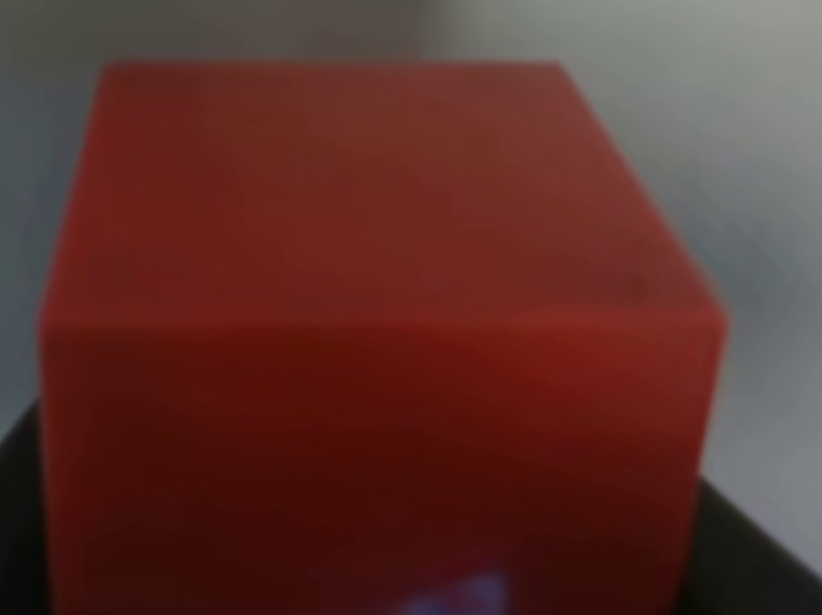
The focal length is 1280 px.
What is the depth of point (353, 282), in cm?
8.2
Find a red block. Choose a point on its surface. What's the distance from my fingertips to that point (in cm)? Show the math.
Where the fingertips would meet: at (332, 436), depth ≈ 12.4 cm
Red block: at (381, 337), depth ≈ 7.9 cm
Forward = object depth - fingertip depth = 7.9 - 12.4 = -4.5 cm
Right of the fingertips ≈ 0.2 cm
Down from the fingertips ≈ -1.7 cm
Distance = √(forward² + right² + down²) = √((-4.5)² + 0.2² + (-1.7)²) = 4.8 cm
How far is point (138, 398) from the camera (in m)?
0.080
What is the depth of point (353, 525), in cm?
8.4
